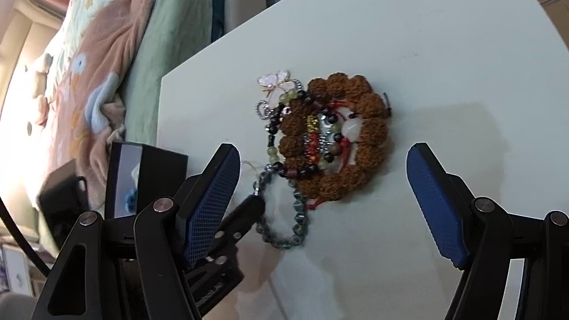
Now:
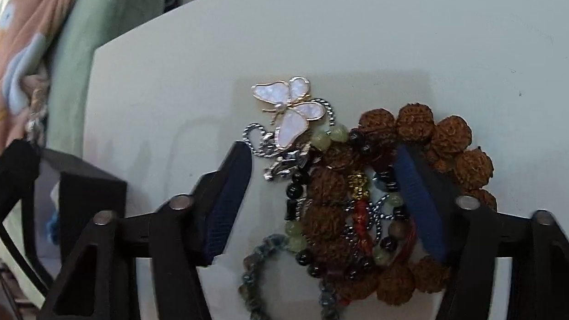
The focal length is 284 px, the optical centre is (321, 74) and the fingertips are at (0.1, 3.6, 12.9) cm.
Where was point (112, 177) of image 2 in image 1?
[178, 153]
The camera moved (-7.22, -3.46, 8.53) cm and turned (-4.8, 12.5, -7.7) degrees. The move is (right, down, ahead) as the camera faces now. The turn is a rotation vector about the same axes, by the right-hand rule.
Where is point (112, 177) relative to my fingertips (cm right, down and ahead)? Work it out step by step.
In image 1: (178, 153)
Lens distortion: too large to triangulate
Depth by eye ≈ 15.4 cm
Right of the camera ≈ -15.2 cm
Down from the camera ≈ 7.5 cm
From the fingertips = (right, down, depth) - fingertips = (-15.2, 7.5, 15.4) - (0.1, 3.6, 12.9) = (-15.3, 3.9, 2.5) cm
If I closed now, would that point be between the fingertips? no
